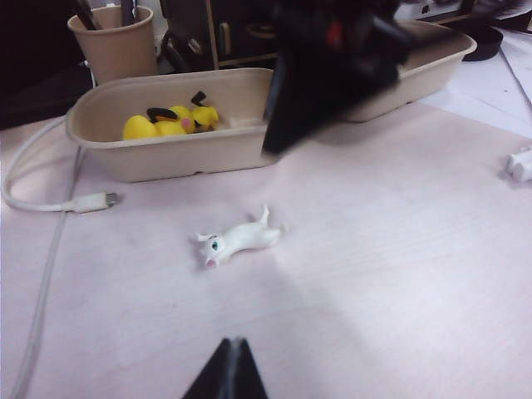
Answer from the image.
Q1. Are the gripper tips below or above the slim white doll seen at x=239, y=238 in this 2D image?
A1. below

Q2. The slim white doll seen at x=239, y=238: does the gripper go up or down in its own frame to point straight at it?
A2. down

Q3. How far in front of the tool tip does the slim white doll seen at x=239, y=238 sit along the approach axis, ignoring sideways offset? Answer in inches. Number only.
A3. 6

